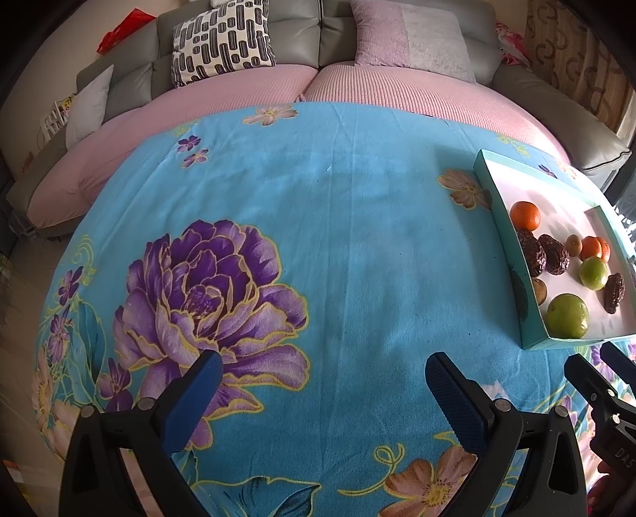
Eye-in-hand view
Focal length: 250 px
Camera-to-surface at (324, 489) range? Report lengths in cm. Round it. Digits only.
Answer: 10
What's the 3D distance the surface at (232, 88) to the surface at (367, 321)? Report lengths in cm. Round it. Digits only.
Answer: 65
Please tell me whether the surface at (367, 321) or the surface at (345, 235) is farther from the camera.
Answer: surface at (345, 235)
